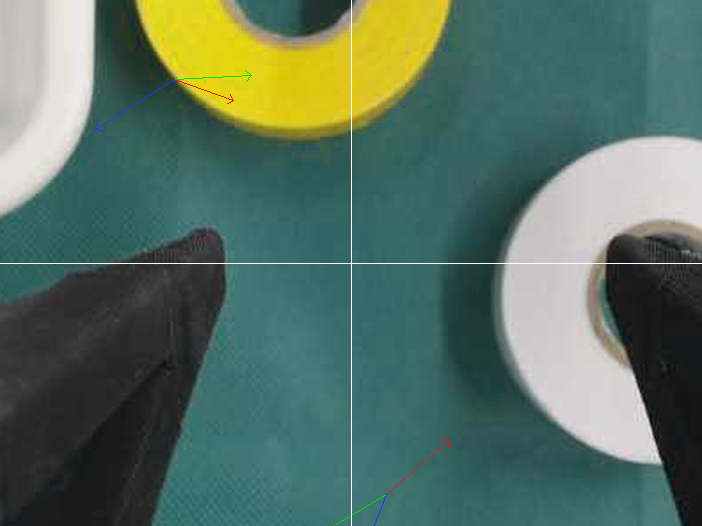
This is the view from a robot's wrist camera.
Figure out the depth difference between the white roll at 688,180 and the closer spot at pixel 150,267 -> 11 cm
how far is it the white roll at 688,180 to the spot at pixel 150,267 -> 16 cm
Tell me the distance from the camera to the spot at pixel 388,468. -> 27 cm
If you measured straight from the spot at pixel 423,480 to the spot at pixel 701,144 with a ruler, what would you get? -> 10 cm
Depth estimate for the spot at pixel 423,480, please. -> 27 cm
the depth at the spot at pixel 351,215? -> 27 cm
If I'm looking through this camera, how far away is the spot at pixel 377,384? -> 27 cm
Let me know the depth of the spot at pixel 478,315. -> 27 cm
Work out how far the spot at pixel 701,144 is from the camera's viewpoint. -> 26 cm
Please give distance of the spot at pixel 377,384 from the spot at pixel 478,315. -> 3 cm
